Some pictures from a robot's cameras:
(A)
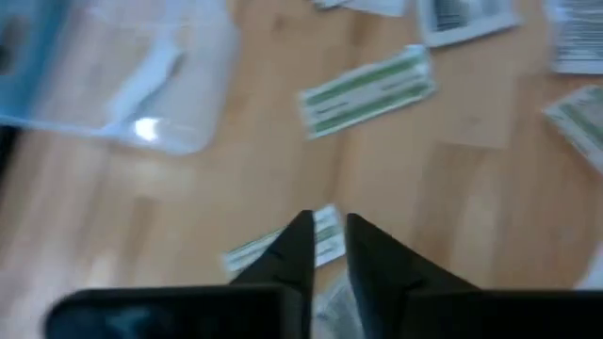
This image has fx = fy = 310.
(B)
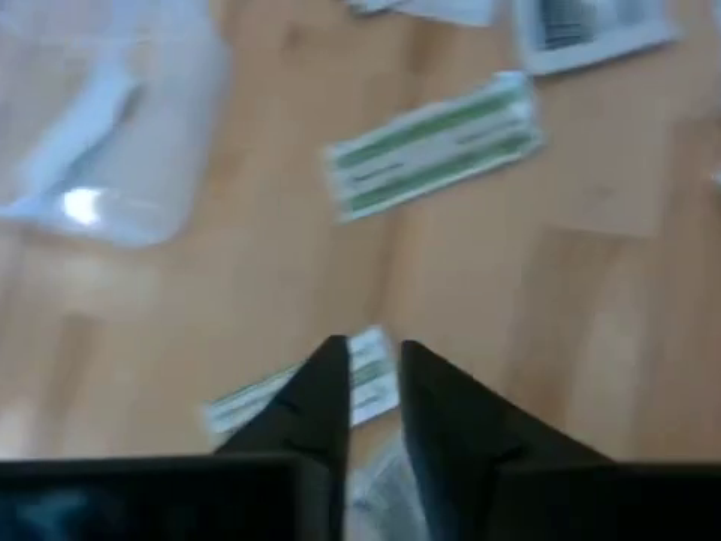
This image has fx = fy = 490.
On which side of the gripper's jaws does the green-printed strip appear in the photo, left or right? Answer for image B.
right
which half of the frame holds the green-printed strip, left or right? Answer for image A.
right
